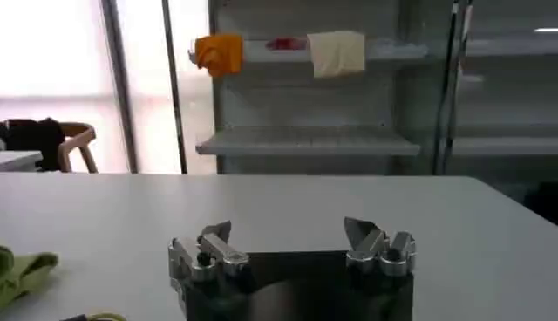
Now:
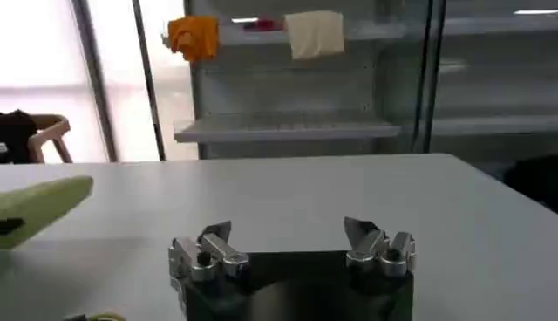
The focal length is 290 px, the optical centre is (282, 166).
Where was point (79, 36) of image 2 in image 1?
[109, 50]
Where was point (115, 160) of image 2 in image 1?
[136, 169]
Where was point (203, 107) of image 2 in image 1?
[223, 120]
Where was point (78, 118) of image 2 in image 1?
[104, 127]
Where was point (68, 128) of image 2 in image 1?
[94, 137]
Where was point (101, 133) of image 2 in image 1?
[124, 142]
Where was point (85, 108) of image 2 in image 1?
[111, 118]
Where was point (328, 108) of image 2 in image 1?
[346, 124]
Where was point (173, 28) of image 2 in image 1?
[200, 45]
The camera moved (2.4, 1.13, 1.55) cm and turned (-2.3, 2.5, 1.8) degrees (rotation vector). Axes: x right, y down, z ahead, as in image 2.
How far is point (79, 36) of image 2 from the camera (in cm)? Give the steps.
Match in image 1: (109, 50)
Lens distortion: small
Without the rotation = (109, 50) rotated by (2.3, -2.5, -1.8) degrees = (84, 39)
Disparity in x = 84 - 79 = 5 px, too small to triangulate
Depth by eye ≈ 163.9 cm
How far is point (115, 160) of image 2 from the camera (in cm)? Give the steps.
Match in image 1: (136, 169)
Lens distortion: small
Without the rotation = (136, 169) rotated by (2.3, -2.5, -1.8) degrees = (120, 162)
Disparity in x = 120 - 115 = 5 px, too small to triangulate
Depth by eye ≈ 186.3 cm
